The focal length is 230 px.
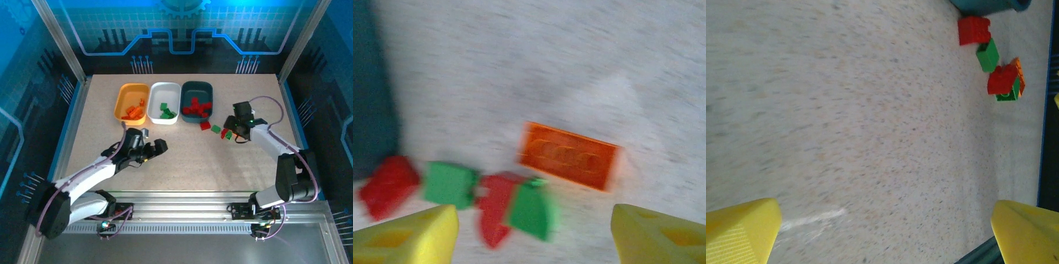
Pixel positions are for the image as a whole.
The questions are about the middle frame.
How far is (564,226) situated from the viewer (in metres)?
0.17

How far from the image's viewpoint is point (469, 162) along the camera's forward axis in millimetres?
192

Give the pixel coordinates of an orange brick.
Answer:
(569, 155)

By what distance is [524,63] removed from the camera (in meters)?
0.19

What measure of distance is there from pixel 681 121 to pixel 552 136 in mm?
93

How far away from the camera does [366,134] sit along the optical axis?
6.42 inches

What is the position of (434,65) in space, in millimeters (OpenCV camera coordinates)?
(-88, -61, 208)

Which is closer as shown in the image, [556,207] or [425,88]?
[556,207]

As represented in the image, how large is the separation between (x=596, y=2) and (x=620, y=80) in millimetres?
67

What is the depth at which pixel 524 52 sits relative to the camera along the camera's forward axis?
0.19 meters

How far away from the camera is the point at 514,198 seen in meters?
0.15

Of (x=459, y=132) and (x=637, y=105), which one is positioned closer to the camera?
(x=637, y=105)

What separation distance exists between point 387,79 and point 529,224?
180mm

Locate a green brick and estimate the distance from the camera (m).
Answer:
[531, 211], 0.146 m

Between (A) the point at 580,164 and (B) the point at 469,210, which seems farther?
(B) the point at 469,210

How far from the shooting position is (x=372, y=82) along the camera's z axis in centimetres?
18.3

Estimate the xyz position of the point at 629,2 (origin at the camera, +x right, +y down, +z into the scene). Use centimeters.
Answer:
(7.8, -10.1, 17.5)

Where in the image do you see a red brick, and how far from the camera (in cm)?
(494, 207), 15.2 cm

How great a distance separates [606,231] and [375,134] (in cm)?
18.7

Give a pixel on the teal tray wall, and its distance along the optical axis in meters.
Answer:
(367, 106), 0.168 meters

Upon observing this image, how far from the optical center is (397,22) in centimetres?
22.2
